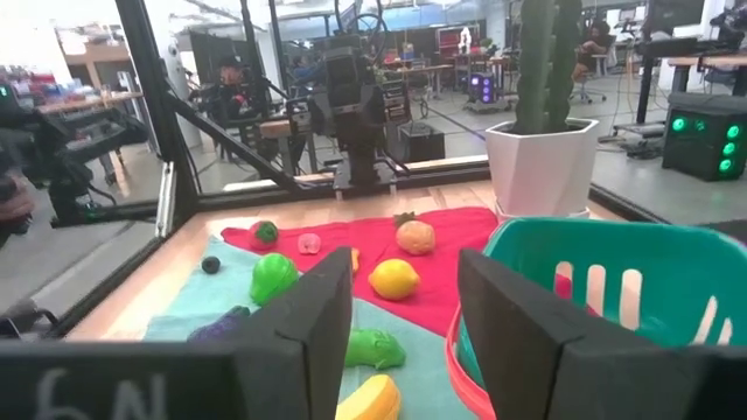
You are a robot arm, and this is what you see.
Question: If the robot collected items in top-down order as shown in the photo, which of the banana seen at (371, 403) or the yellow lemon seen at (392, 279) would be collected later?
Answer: the banana

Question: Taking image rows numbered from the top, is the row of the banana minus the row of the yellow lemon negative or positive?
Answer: positive

